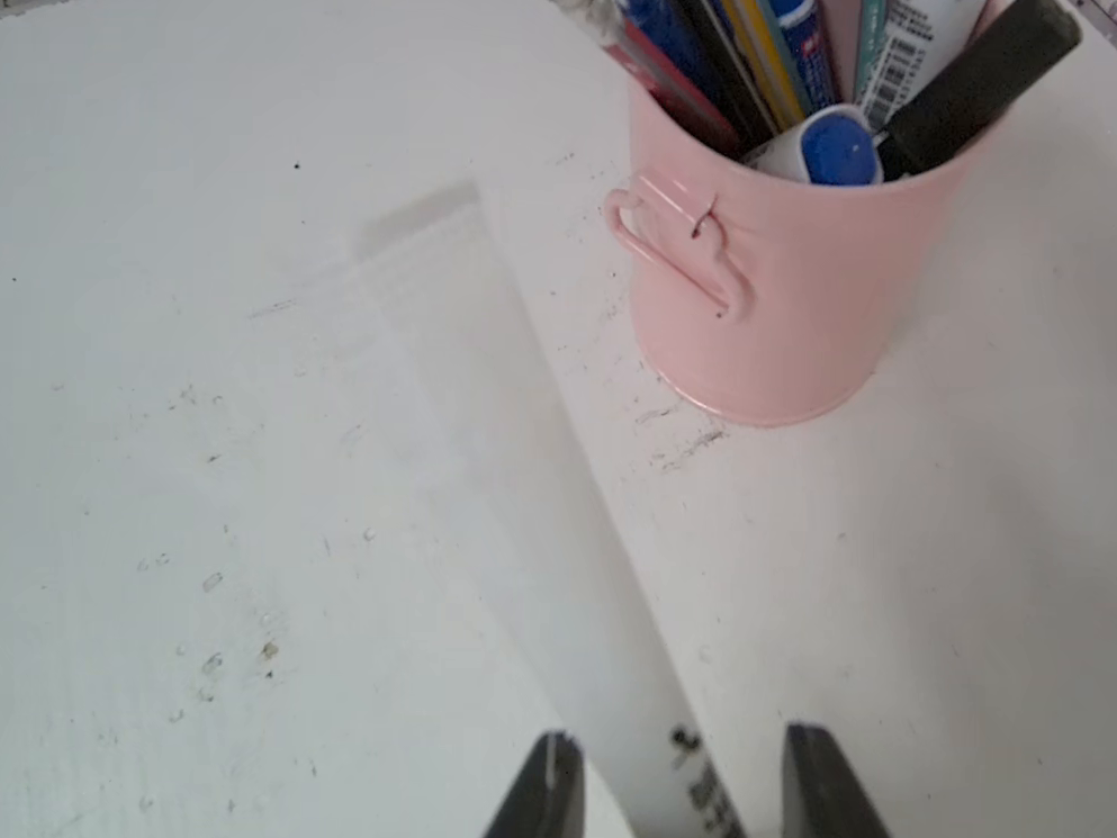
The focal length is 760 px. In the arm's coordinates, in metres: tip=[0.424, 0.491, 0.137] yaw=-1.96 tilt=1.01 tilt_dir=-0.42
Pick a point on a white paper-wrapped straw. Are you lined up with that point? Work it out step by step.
White paper-wrapped straw: pixel (529, 463)
Spot straight below the gripper: (649, 801)
Error right in the image ≈ -0.041 m
Error up in the image ≈ 0.088 m
Image right, in the arm's axes = (cos(yaw), sin(yaw)) = (cos(-1.96), sin(-1.96)) = (-0.379, -0.925)
Image up, in the arm's axes = (-sin(yaw), cos(yaw)) = (0.925, -0.379)
Move = error right · image right + error up · image up = -0.041 · (-0.379, -0.925) + 0.088 · (0.925, -0.379) = (0.097, 0.005) m
Goal = tip + move = (0.424, 0.491) + (0.097, 0.005) = (0.521, 0.496) m
Distance to move = √(0.097² + 0.005²) = 0.097 m
Lined up (within 0.02 m)? 0.097 ≥ 0.02, so no
